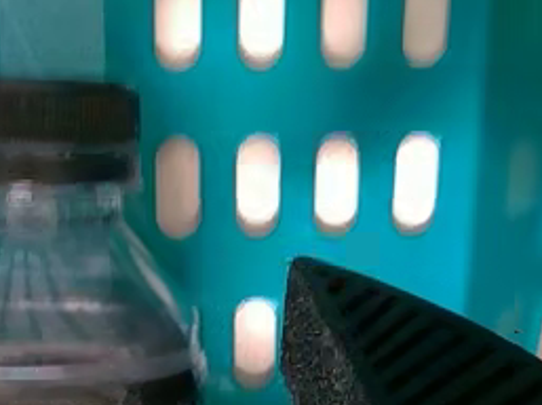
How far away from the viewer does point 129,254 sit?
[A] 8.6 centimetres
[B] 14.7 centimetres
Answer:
B
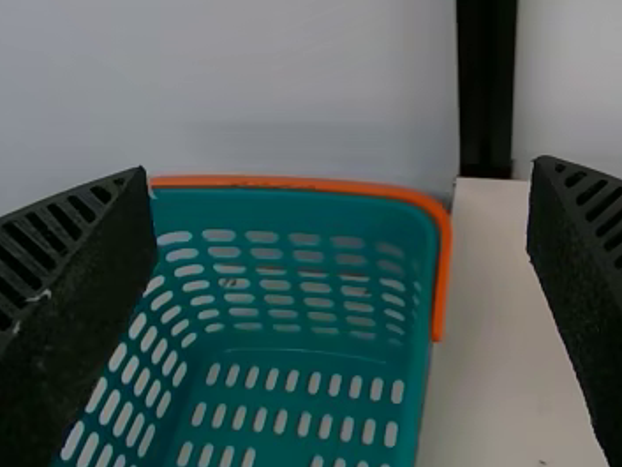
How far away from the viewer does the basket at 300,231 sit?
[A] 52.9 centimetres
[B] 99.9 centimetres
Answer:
A
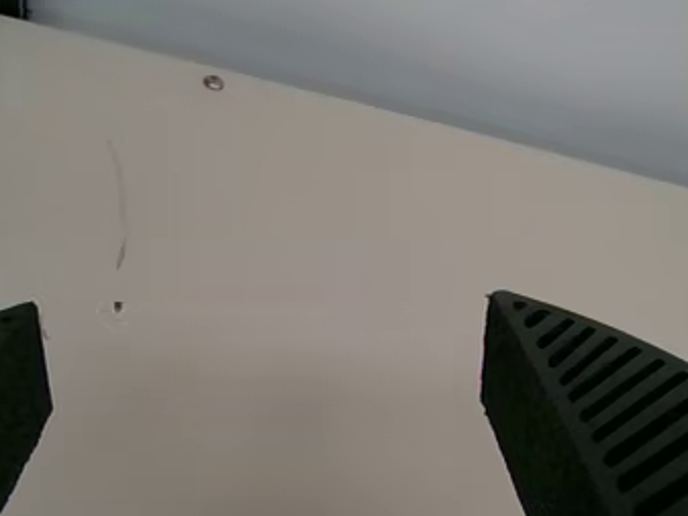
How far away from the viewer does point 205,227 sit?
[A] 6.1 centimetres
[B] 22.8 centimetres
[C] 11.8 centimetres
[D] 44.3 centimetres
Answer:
D
